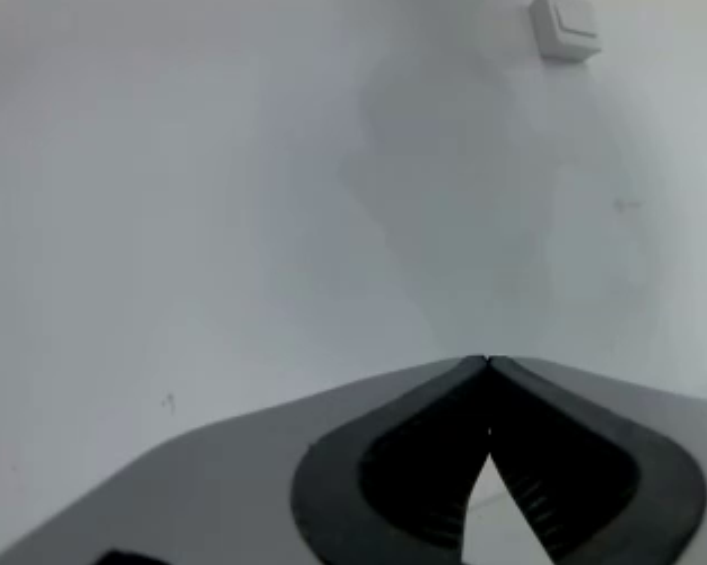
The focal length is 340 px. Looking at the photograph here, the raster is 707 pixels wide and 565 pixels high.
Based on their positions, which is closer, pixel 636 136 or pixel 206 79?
pixel 206 79

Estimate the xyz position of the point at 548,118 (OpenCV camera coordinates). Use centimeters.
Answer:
(22.8, -19.8, 33.1)

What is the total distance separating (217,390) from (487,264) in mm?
294

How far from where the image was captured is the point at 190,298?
0.332 meters

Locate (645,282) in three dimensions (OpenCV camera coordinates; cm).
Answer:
(40.0, 2.4, 36.7)

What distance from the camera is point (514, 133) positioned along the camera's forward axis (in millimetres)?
331

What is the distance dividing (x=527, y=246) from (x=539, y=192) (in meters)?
0.067

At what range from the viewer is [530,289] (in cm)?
35.3

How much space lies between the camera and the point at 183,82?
1.009 ft

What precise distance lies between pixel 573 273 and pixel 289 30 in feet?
1.404

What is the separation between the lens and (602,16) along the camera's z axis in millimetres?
315

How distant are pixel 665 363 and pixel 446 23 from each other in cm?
58.9

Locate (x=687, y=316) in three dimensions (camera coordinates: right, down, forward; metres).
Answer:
(0.516, 0.094, 0.382)

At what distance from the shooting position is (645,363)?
38.0cm

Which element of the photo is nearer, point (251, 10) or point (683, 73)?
point (251, 10)

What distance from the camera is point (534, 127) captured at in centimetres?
33.1

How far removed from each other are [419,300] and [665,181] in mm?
432

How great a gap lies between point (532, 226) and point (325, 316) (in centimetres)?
24.3

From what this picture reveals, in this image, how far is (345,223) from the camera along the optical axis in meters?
0.332

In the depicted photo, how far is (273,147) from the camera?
32.0 centimetres
